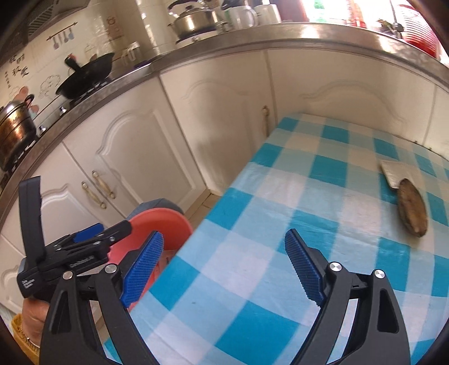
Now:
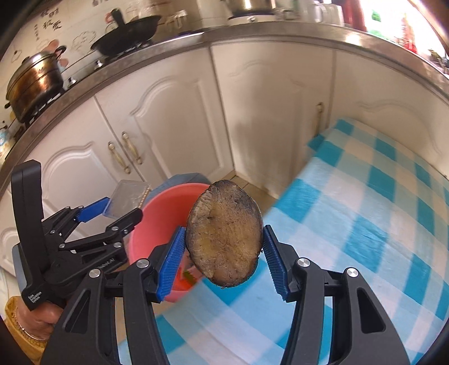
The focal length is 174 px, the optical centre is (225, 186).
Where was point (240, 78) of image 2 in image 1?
[190, 100]
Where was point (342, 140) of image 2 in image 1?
[282, 138]
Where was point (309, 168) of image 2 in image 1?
[242, 174]
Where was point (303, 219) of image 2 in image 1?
[233, 225]
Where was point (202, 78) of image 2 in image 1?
[157, 107]
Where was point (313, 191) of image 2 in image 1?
[244, 197]
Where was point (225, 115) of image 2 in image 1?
[186, 138]
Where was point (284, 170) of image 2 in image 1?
hidden
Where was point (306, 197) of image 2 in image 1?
[238, 203]
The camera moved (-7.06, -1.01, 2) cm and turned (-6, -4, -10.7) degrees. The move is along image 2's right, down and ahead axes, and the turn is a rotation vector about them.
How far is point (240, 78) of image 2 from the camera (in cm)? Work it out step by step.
Match in image 1: (190, 100)
Lens distortion: too large to triangulate
Estimated depth ≈ 48.7 cm
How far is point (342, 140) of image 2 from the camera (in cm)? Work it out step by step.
Match in image 1: (282, 138)
Lens distortion: too large to triangulate
Estimated depth ≈ 25.5 cm
